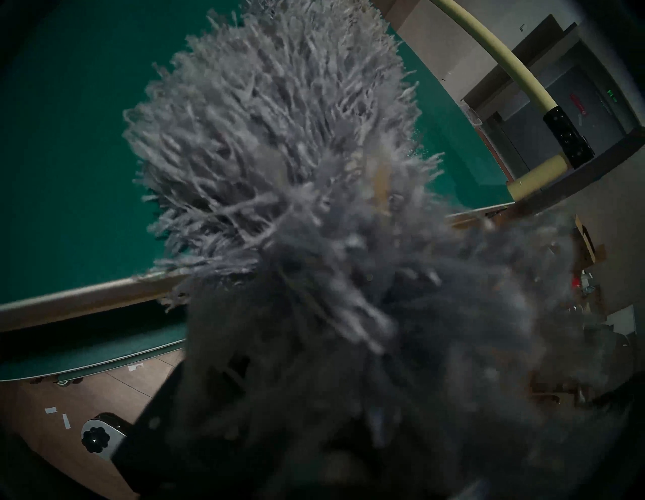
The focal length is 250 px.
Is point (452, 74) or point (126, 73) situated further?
point (452, 74)

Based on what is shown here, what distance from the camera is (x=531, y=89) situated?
25.5 centimetres

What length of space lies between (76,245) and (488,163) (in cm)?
42.5

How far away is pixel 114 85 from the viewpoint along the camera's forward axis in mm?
105

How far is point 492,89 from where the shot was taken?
257.0 centimetres

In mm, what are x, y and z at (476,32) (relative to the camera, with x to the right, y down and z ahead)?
(239, -324, 285)

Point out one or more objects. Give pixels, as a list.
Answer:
- duster (280,138)

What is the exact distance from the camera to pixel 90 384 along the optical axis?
20.61 inches

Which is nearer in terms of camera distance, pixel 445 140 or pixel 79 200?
pixel 79 200

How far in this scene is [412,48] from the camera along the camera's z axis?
1591 mm

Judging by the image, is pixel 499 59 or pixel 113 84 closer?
pixel 113 84

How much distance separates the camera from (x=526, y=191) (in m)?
0.296

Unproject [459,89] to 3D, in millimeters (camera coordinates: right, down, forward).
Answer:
(1688, -1884, 2568)

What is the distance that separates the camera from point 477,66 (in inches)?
88.79

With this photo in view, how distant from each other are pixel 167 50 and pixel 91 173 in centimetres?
10.9

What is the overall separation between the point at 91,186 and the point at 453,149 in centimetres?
32.2

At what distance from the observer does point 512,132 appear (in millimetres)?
3989
